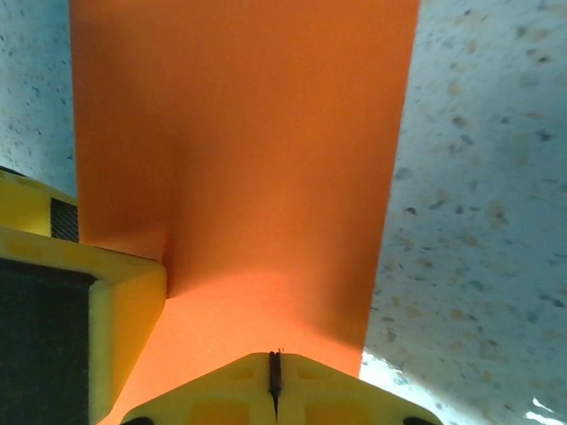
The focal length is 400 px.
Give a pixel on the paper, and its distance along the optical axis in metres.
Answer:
[249, 131], 0.105 metres

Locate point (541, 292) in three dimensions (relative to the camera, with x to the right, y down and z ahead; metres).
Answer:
(0.051, 0.016, 0.079)

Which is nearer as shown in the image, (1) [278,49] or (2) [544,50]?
(2) [544,50]

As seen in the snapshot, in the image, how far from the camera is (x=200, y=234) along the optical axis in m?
0.118

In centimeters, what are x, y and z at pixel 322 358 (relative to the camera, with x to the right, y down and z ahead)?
(1.0, 3.9, 10.6)

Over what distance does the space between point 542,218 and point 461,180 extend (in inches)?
0.63

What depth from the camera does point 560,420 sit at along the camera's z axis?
0.081 m

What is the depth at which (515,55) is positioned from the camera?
7.4 centimetres

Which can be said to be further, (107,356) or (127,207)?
(127,207)

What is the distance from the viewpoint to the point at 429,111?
0.274 ft

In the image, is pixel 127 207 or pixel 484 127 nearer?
pixel 484 127

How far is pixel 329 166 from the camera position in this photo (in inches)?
3.79

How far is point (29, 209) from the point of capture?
0.423 feet

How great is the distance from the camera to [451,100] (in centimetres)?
8.1

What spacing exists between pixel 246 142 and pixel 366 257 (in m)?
0.043

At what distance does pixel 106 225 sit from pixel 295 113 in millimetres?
81

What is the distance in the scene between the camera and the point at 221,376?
7.6cm
